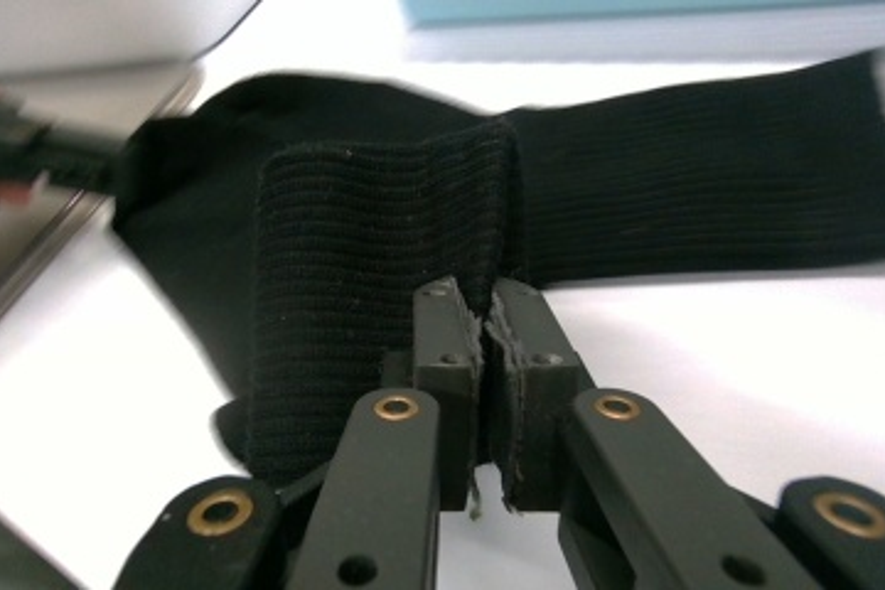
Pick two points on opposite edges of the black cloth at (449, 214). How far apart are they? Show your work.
Physical size: about 23.1 cm
Edges: (183, 312), (873, 59)
Size in the image = sqrt((873 - 183)^2 + (312 - 59)^2) = 735 px
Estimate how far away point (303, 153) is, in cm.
10.3
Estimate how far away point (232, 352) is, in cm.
17.1
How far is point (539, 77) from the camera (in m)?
0.21
